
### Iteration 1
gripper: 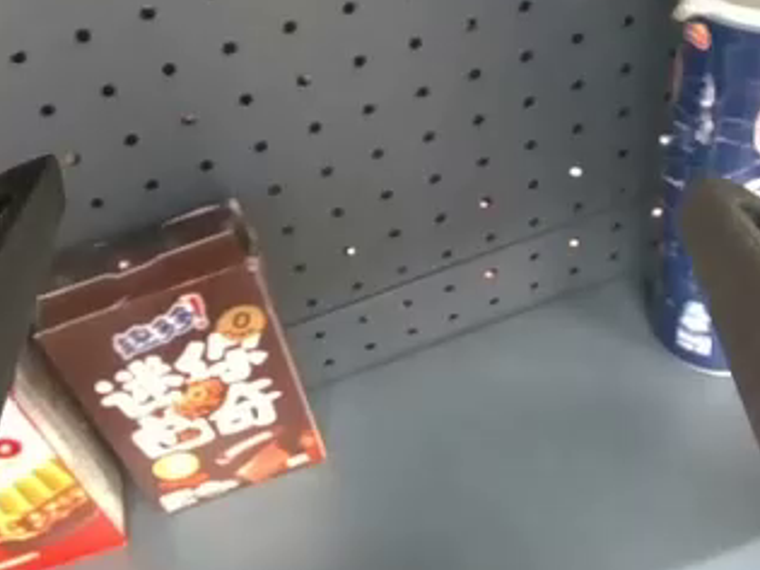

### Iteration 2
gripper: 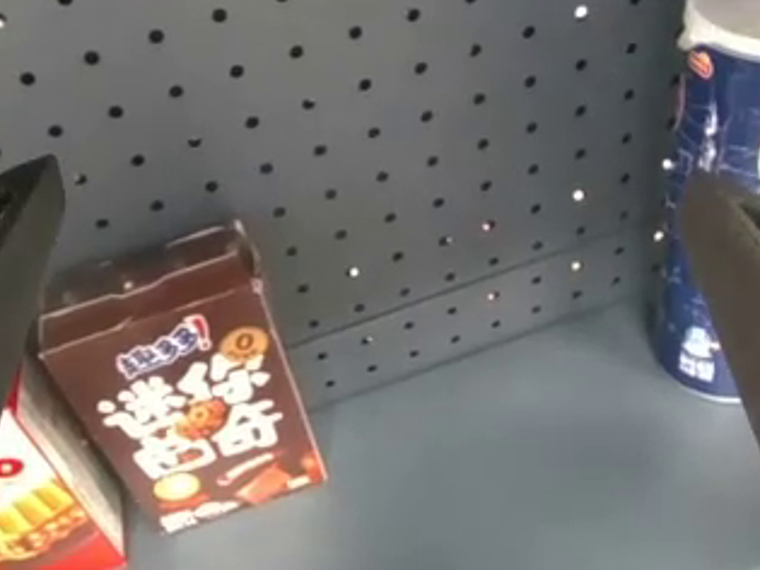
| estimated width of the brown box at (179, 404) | 4 inches |
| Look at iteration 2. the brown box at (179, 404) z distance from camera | 14 inches |
